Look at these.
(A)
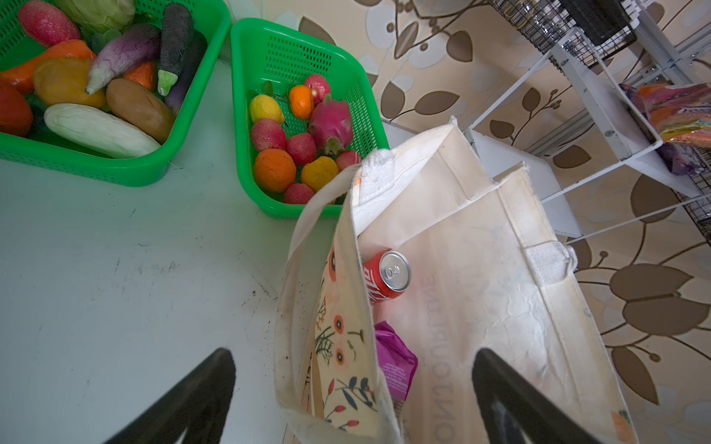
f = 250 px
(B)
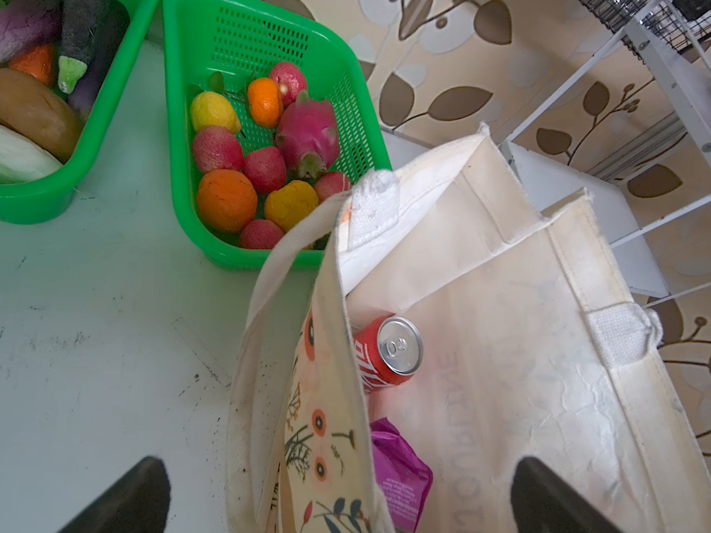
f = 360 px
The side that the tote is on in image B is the right.
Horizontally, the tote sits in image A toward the right.
